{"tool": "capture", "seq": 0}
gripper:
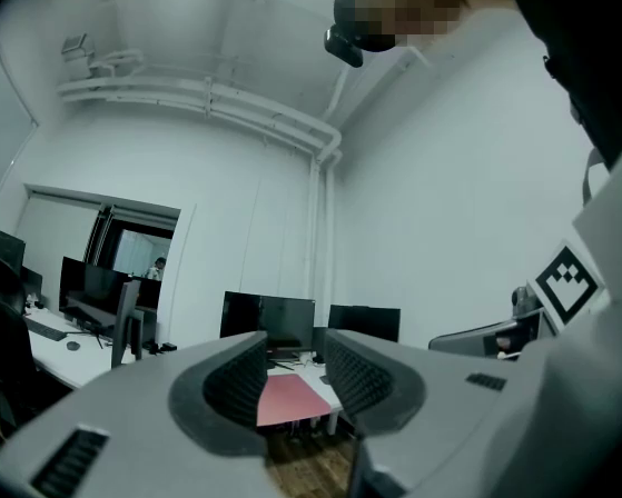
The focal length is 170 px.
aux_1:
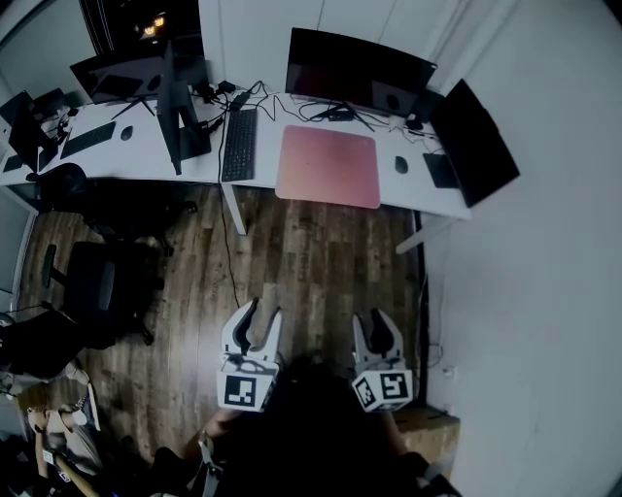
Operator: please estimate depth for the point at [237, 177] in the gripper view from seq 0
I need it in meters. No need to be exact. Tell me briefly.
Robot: 1.4 m, roughly.
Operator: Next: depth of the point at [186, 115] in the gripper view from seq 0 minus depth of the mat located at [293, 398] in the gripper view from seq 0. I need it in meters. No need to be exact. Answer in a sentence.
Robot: It's 0.7 m deeper.
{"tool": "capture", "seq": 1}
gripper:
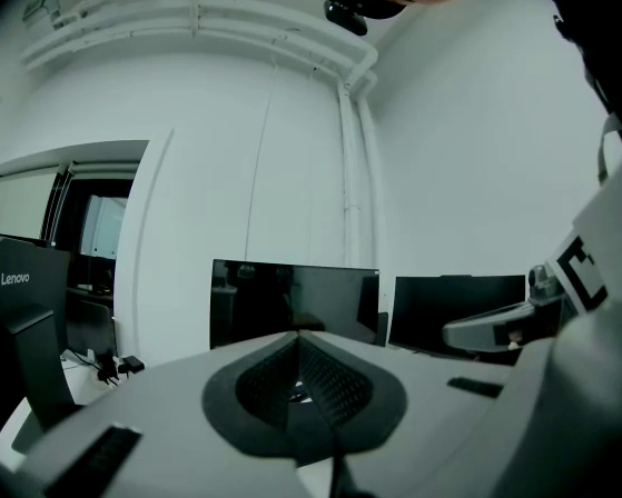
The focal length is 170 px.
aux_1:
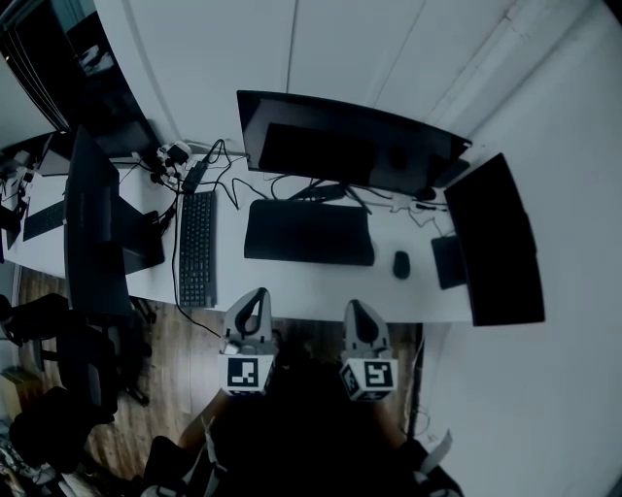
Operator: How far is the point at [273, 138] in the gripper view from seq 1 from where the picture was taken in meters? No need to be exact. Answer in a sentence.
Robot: The point at [273, 138] in the gripper view from seq 1 sits about 0.8 m away.
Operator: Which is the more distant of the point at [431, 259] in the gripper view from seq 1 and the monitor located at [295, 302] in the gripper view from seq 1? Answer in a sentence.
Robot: I think the point at [431, 259] in the gripper view from seq 1.
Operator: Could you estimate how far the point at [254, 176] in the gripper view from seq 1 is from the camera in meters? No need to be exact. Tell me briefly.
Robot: 0.8 m, roughly.
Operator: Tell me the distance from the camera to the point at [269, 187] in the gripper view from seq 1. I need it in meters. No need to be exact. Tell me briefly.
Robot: Depth: 0.8 m.
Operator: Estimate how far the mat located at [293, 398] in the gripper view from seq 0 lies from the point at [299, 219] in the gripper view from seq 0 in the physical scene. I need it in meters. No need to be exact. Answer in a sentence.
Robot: That's roughly 1.4 m.
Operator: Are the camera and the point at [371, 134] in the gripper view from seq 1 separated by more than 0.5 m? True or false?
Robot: true
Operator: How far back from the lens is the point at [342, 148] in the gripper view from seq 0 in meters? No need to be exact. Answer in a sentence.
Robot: It's roughly 2.2 m from the lens.
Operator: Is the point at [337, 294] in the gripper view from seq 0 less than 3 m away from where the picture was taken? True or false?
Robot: true
